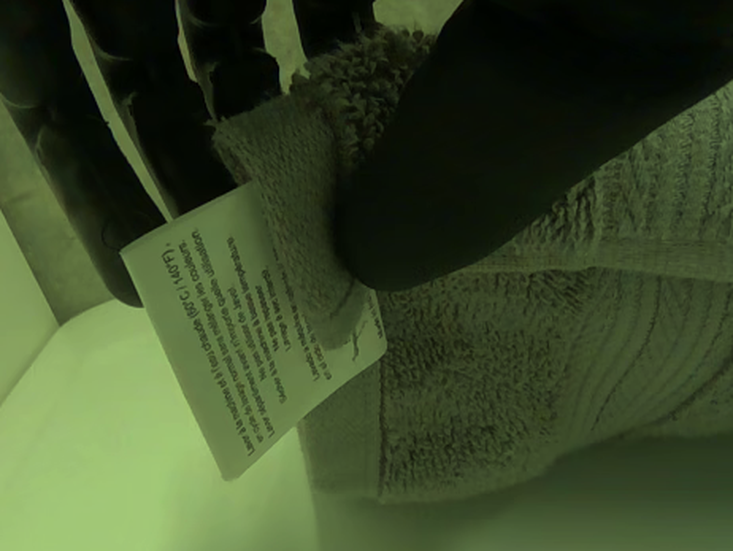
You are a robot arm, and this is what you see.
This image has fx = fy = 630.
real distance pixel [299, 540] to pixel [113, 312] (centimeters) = 45.2
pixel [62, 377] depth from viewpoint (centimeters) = 50.3
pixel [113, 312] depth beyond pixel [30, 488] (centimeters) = 28.0
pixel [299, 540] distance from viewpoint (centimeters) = 25.4
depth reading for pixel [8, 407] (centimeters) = 47.5
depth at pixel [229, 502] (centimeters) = 29.0
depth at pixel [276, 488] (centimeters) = 28.9
